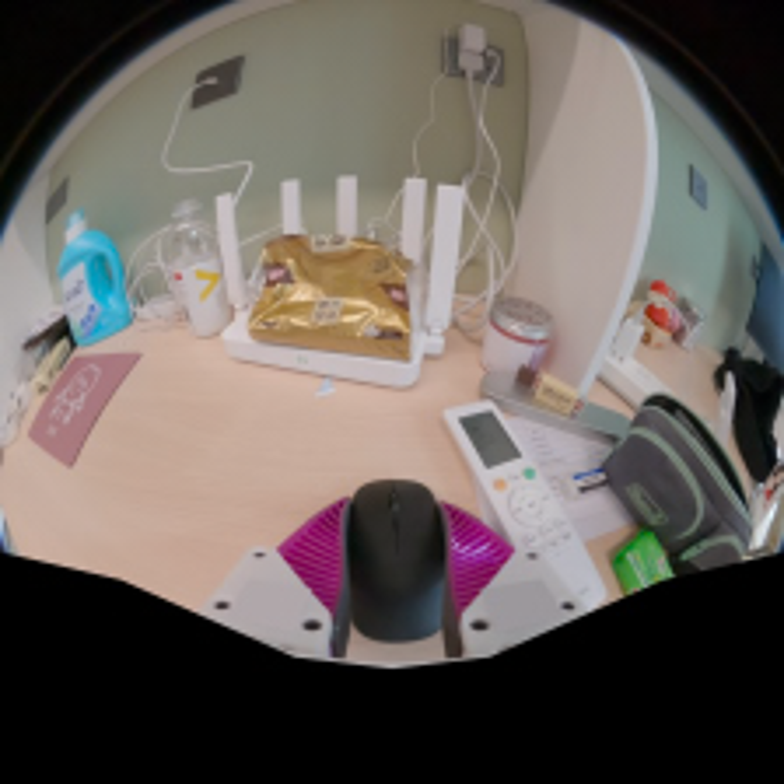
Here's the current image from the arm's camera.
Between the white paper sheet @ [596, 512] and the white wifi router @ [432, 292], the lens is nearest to the white paper sheet.
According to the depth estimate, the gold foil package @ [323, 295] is 10.2 in from the camera.
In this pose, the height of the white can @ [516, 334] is 2.9 in.
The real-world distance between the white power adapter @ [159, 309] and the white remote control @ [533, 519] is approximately 22.6 in.
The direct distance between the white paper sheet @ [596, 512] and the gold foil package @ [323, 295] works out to 11.8 in.
